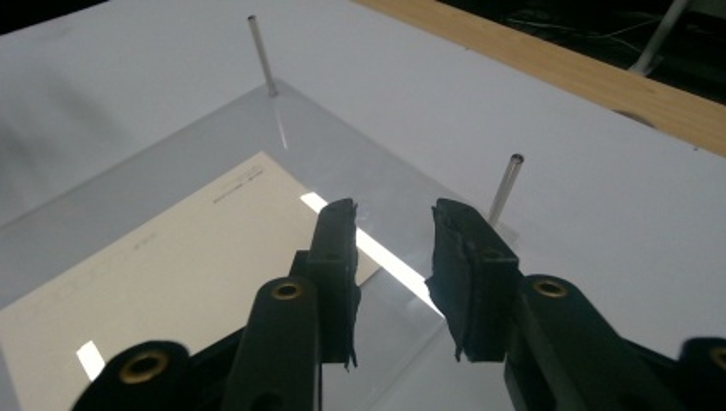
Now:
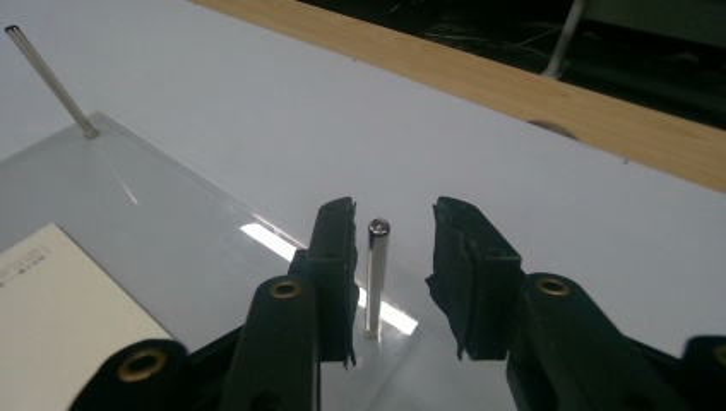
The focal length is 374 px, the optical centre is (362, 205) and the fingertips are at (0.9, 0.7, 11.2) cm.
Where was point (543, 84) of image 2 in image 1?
[631, 80]
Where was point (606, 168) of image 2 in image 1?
[677, 155]
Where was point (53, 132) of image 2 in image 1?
[250, 89]
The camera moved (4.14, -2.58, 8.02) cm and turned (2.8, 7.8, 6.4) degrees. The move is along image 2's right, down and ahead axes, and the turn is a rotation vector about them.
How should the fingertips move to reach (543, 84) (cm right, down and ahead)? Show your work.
Match in image 1: (631, 80)
Lens distortion: small
With the camera's turn undone = (631, 80) rotated by (-2.8, -7.8, -6.4) degrees = (544, 85)
Disparity in x = 544 - 543 = 1 px, too small to triangulate
Depth by eye ~ 30.9 cm
Right of the camera ~ 15.1 cm
Down from the camera ~ -10.1 cm
Offset = (right, down, depth) - fingertips = (15.1, -10.1, 30.9) - (0.9, 0.7, 11.2) = (14.2, -10.8, 19.7) cm
Is that point where the fingertips would close? no
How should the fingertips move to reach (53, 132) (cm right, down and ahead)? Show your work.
Match in image 1: (250, 89)
Lens distortion: small
With the camera's turn undone = (250, 89) rotated by (-2.8, -7.8, -6.4) degrees = (182, 120)
Disparity in x = 182 - 53 = 129 px
Pixels from centre = 182 - 362 = -180 px
Depth = (focal length * move right - pixels from centre * move ahead) / disparity = (374 * 4.14 - (-180) * 8.02) / 129 = (1548.36 - (-1443.6)) / 129 = 2991.96 / 129 = 23.2 cm
Right of the camera ~ -19.4 cm
Down from the camera ~ -4.6 cm
Offset = (right, down, depth) - fingertips = (-19.4, -4.6, 23.2) - (0.9, 0.7, 11.2) = (-20.3, -5.3, 12.0) cm
Is that point where the fingertips would close? no
